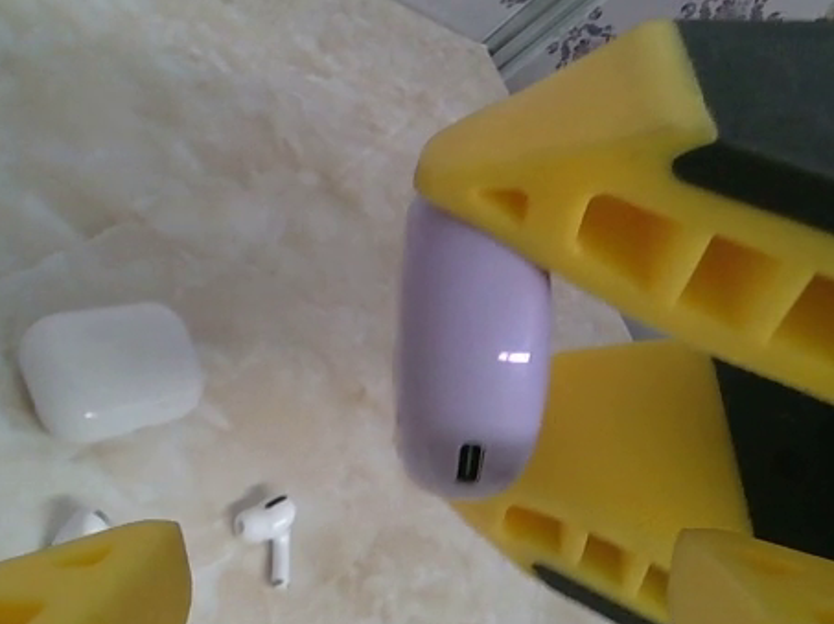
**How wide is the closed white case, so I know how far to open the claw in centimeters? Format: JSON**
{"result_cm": 5.7}

